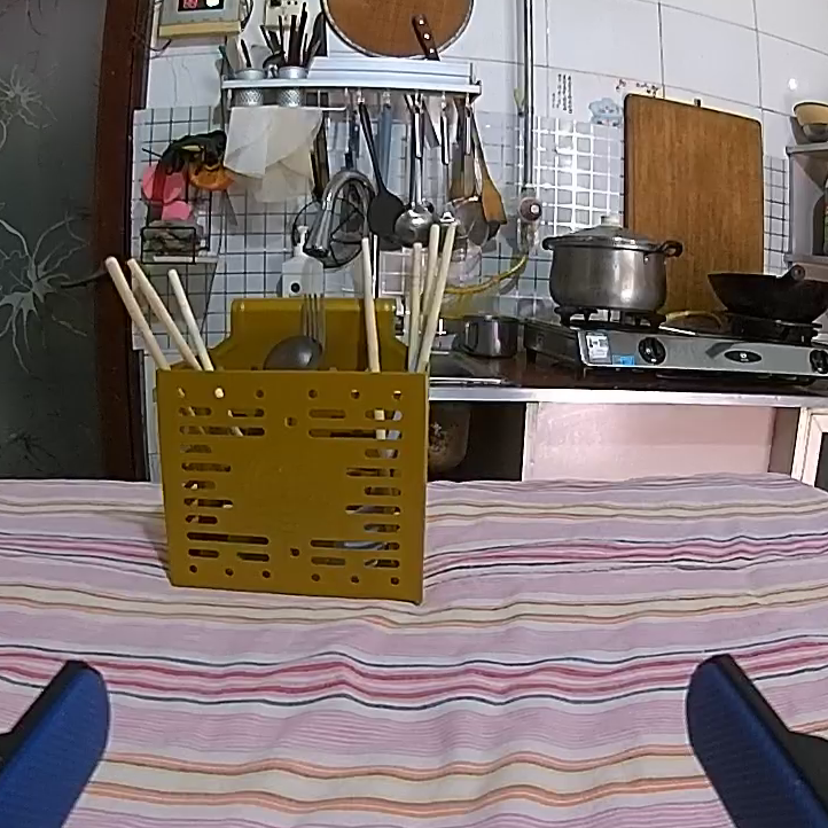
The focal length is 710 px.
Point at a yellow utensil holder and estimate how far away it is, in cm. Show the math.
Pixel: (295, 483)
Opposite edges: (160, 447), (427, 451)
Size in the image = sqrt((427 - 160)^2 + (451 - 447)^2) = 267 px
Real size: about 15.0 cm
Distance from the camera = focal length * real size / size in the image = 710 * 15.0 / 267 = 39.9 cm
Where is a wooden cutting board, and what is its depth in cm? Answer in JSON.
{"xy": [693, 185], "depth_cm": 163.8}
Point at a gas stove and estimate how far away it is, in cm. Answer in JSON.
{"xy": [696, 353], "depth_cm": 124.1}
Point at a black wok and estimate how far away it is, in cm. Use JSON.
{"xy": [776, 294], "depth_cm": 132.7}
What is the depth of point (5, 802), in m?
0.070
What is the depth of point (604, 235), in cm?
127.9
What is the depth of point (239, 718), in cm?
27.3
